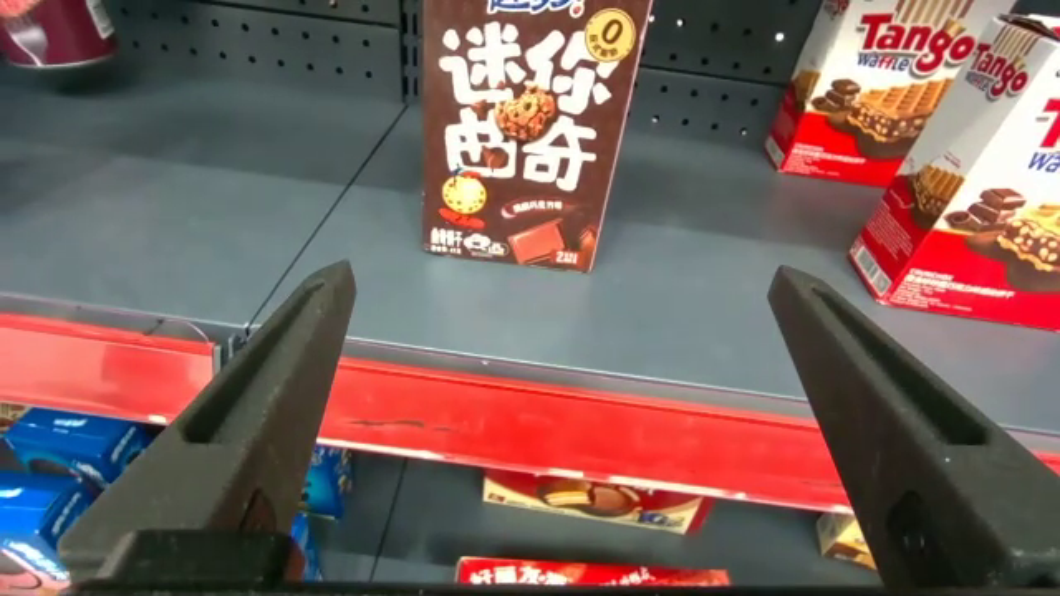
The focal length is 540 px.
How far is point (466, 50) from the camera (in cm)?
20.3
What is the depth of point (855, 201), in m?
0.342
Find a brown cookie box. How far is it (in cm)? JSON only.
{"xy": [527, 131], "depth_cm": 21.9}
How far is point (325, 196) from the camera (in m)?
0.296
